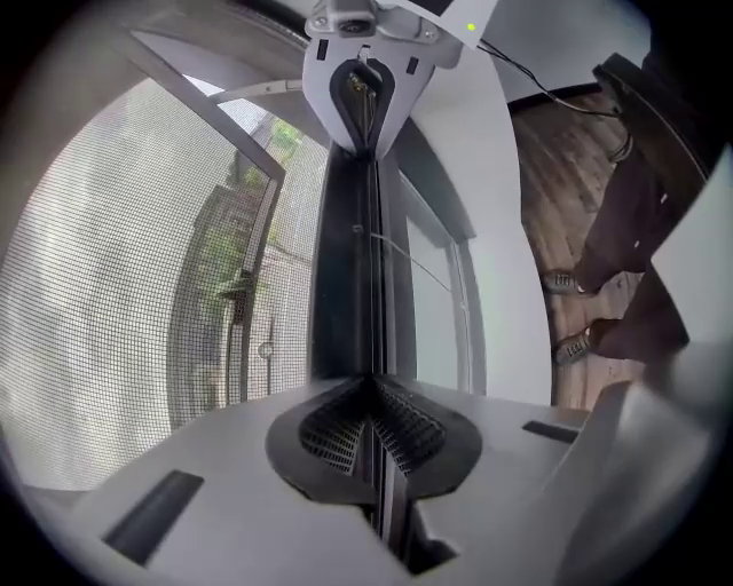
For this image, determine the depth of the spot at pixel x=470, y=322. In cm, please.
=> 79.5
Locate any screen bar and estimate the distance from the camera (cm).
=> x=345, y=256, 12.7 cm
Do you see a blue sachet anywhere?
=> no
